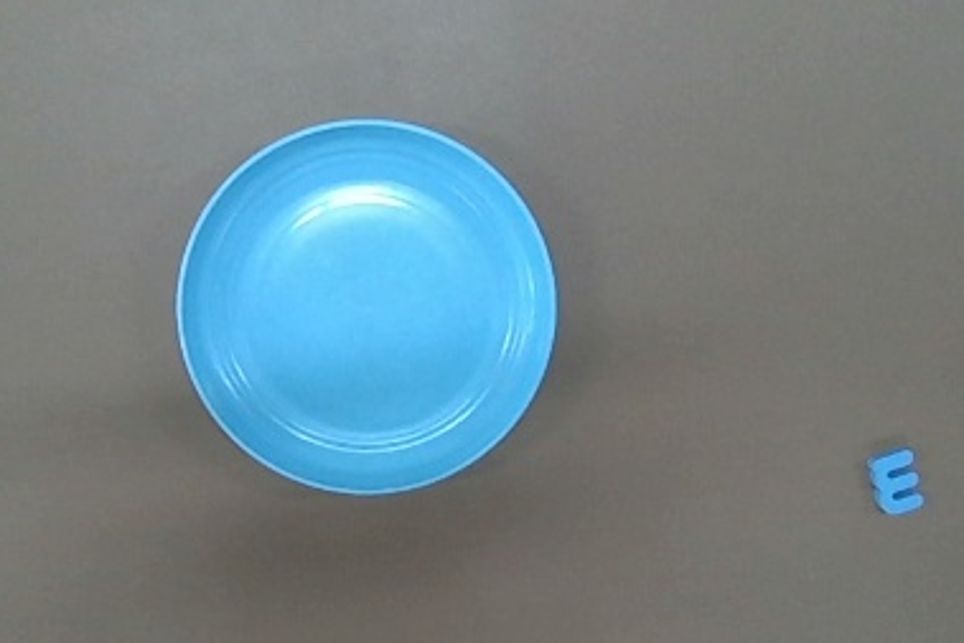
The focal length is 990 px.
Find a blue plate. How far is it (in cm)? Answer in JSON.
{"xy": [364, 296], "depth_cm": 53.3}
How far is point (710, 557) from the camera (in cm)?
56.9
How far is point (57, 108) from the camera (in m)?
0.515
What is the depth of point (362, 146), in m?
0.511
